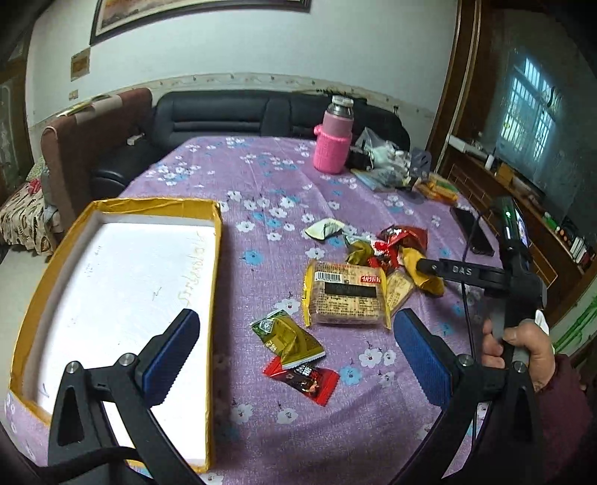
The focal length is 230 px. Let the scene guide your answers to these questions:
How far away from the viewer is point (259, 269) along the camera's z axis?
27.8 centimetres

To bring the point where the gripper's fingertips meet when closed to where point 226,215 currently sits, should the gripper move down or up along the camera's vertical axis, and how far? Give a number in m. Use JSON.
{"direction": "up", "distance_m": 0.081}

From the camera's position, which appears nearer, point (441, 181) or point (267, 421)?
point (267, 421)

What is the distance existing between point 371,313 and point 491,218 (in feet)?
3.567

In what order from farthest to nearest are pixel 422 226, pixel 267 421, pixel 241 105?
pixel 241 105 > pixel 422 226 > pixel 267 421

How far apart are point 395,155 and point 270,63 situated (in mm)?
1298

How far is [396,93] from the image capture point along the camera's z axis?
136.1 cm

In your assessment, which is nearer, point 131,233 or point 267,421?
point 267,421

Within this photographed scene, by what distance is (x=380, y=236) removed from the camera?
0.356 meters

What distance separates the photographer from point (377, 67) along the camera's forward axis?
1231mm

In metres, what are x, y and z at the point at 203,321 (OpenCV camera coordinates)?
(-0.093, 0.076, 0.211)

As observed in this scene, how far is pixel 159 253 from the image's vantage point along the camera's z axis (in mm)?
263

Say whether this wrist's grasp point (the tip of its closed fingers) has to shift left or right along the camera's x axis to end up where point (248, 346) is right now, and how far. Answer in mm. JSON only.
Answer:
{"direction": "left", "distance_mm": 46}

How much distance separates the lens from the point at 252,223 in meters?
0.341

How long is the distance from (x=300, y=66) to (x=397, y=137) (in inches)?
33.50

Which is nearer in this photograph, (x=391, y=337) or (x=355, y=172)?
(x=391, y=337)

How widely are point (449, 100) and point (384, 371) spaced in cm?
181.3

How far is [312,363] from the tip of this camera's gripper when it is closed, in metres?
0.104

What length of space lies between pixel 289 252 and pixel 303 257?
0.020 m

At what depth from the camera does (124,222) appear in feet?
0.929

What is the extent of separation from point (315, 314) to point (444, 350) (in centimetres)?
15.5

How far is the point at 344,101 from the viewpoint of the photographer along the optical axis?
41.3 cm

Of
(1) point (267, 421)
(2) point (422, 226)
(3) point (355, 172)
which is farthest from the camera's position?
(3) point (355, 172)

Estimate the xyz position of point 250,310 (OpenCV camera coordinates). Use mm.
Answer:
(-48, 69, 234)

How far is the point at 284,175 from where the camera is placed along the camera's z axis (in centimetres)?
48.7

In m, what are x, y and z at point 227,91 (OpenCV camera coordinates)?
(-0.457, -1.022, 1.224)

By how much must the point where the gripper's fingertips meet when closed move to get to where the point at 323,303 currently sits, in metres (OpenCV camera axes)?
(0.027, 0.022, 0.092)
